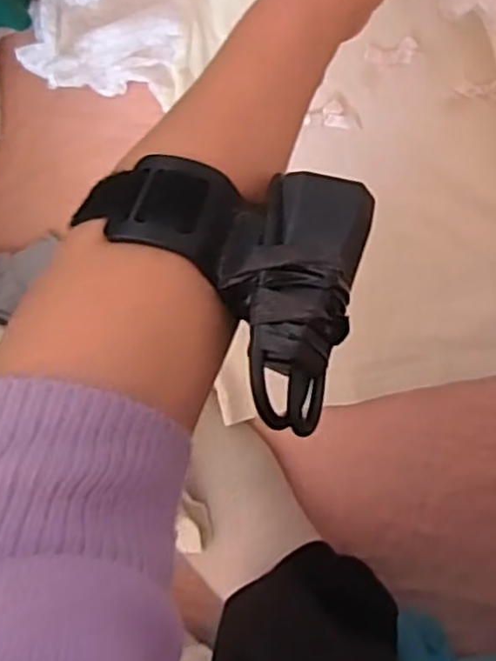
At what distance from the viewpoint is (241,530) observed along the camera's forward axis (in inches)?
20.49

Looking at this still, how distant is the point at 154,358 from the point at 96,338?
0.063 feet

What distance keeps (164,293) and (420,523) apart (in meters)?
0.372

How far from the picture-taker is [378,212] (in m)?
0.477

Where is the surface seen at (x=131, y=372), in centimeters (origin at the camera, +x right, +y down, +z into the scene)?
(-3.4, 1.0, 22.9)

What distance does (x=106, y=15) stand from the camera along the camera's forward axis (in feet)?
1.534

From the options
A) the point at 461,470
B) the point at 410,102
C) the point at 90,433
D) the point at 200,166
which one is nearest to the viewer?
the point at 90,433

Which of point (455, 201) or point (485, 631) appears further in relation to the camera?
point (485, 631)

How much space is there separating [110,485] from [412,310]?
0.313 metres

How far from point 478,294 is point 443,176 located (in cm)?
8.8

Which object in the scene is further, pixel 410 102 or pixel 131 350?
pixel 410 102

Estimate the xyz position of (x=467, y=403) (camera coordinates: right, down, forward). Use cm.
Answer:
(16.1, 5.2, 50.1)

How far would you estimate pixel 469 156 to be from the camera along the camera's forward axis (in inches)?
17.65

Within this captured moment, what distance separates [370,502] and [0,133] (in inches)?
14.98

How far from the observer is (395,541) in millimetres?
541

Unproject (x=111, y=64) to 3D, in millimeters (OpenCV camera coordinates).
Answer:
(-95, -184, 466)

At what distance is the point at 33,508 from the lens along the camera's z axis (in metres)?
0.207

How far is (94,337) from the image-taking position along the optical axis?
22.6 cm

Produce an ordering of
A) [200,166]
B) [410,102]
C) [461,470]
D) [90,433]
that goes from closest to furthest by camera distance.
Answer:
[90,433]
[200,166]
[410,102]
[461,470]

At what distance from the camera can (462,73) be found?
430 millimetres

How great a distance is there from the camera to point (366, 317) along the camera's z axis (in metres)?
0.495

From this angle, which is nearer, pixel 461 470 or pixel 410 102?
pixel 410 102

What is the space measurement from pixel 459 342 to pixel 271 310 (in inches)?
11.43
